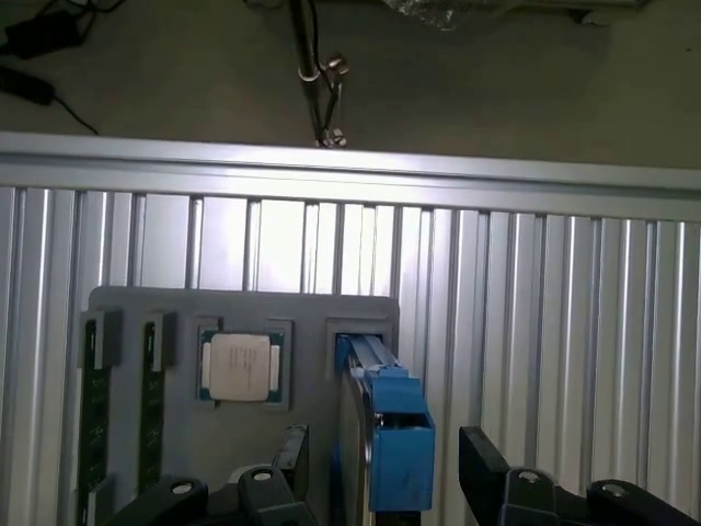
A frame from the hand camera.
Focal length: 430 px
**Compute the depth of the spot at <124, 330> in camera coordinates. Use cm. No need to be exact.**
28

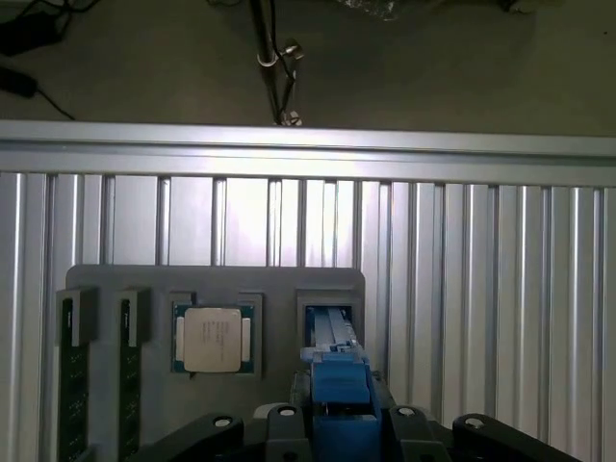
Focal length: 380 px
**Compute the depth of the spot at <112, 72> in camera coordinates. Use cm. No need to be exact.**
109

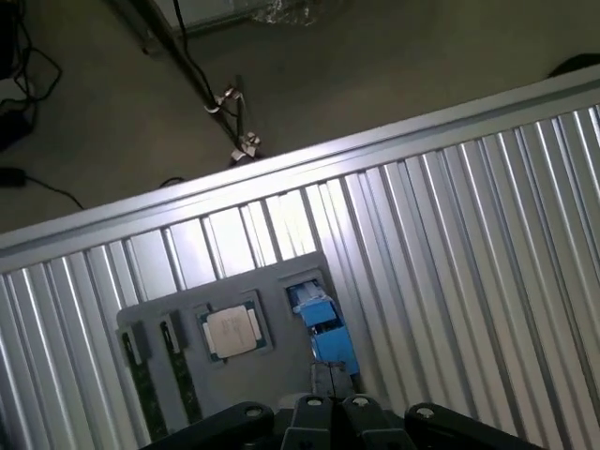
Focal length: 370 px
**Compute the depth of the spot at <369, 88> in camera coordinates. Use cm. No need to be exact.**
120

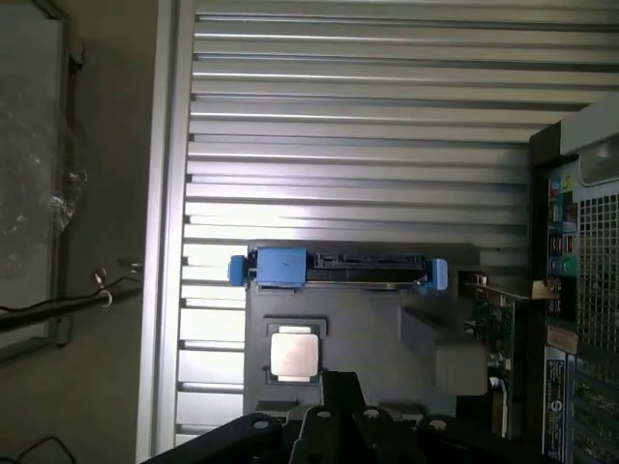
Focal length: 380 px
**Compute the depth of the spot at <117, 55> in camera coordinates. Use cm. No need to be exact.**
125

